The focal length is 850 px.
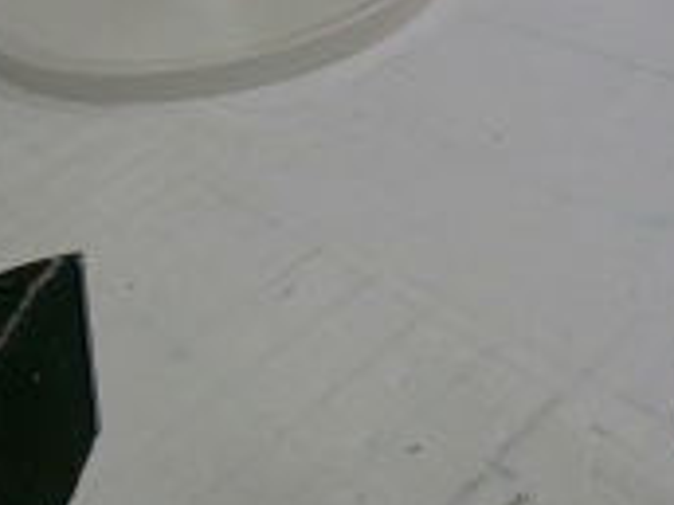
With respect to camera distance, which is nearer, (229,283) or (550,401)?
(550,401)

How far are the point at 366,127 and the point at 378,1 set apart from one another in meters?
0.068

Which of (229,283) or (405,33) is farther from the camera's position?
(405,33)

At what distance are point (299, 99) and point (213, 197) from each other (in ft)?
0.187

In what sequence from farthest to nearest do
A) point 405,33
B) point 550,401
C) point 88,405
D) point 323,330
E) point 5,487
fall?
point 405,33
point 323,330
point 550,401
point 88,405
point 5,487

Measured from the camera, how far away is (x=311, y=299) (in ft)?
0.715

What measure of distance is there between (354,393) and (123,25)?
20.7 cm

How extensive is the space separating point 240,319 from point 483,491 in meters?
0.077

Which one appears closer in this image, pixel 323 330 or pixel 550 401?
pixel 550 401

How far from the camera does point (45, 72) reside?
31.6 cm

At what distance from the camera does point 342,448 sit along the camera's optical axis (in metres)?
0.182

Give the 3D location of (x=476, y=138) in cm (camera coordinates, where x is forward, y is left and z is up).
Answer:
(26.3, -4.2, 3.5)

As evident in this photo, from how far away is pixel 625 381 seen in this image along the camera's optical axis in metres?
0.187

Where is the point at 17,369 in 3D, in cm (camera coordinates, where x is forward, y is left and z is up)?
(8.1, 3.1, -1.1)

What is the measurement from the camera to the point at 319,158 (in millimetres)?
266

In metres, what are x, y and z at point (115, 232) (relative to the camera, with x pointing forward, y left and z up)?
(0.249, 0.065, 0.006)

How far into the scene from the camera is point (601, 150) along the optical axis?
25.2cm

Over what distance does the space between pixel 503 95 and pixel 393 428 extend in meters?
0.138

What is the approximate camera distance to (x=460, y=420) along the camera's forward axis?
18.4 centimetres

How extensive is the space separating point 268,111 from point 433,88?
0.056 m

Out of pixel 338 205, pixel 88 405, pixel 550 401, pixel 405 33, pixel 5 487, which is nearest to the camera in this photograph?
pixel 5 487

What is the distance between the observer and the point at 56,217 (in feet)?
0.846

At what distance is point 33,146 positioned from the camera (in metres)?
0.292
